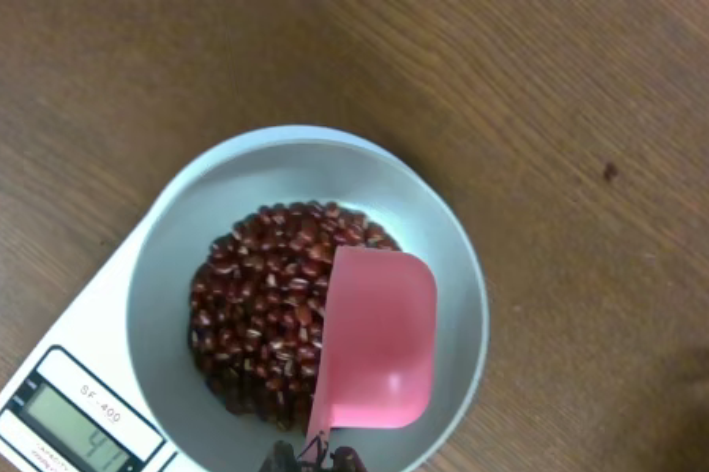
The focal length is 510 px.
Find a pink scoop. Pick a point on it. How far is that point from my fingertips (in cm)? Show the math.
Where the fingertips would meet: at (321, 471), depth ≈ 9.5 cm
Pink scoop: at (375, 379), depth ≈ 11.6 cm
Ahead = object depth - fingertip depth = 11.6 - 9.5 = 2.1 cm
Right of the fingertips ≈ 1.2 cm
Down from the fingertips ≈ -1.3 cm
Total distance = √(ahead² + right² + down²) = √(2.1² + 1.2² + (-1.3)²) = 2.7 cm
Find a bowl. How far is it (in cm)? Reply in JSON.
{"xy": [286, 164], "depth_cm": 18.2}
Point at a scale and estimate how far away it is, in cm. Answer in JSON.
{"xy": [71, 428], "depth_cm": 23.5}
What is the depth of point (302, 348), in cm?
20.1
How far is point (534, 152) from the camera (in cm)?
25.5
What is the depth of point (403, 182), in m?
0.173
